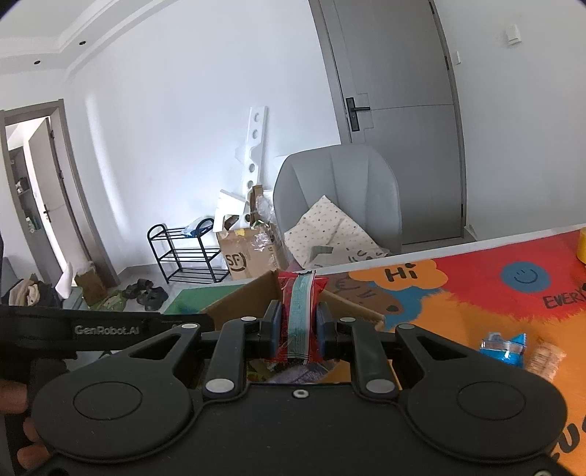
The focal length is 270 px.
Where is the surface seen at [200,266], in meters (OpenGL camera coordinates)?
(-0.862, -0.214, -2.208)

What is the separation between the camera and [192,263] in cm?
224.4

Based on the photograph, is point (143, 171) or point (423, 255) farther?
point (143, 171)

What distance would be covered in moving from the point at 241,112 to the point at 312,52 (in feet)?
2.158

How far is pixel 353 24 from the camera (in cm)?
138.9

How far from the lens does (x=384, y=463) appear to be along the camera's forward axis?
34 millimetres

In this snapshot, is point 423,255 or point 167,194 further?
point 167,194

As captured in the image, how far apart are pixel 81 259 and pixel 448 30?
3.833 m

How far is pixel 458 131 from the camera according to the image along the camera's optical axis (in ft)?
5.203

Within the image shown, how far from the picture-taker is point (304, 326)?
117 millimetres

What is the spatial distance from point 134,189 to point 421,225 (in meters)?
2.425

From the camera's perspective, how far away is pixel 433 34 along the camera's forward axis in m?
1.321

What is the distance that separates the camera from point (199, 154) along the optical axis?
6.230 feet

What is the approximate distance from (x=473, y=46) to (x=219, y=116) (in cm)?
175.0

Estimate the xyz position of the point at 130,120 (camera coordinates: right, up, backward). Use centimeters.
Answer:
(-146.1, 103.3, -182.6)

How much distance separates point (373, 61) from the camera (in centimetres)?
149.4

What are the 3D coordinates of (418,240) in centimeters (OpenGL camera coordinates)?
(90.5, 1.2, -198.5)

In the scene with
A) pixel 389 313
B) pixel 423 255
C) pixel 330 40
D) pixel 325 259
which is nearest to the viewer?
pixel 389 313

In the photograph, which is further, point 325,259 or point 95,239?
point 95,239

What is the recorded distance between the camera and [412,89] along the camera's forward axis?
1.534 meters

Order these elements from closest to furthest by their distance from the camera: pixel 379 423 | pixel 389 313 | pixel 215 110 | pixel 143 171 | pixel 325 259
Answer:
pixel 379 423
pixel 389 313
pixel 325 259
pixel 215 110
pixel 143 171

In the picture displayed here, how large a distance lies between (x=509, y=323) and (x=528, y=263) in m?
0.172

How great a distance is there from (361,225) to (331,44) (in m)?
1.331
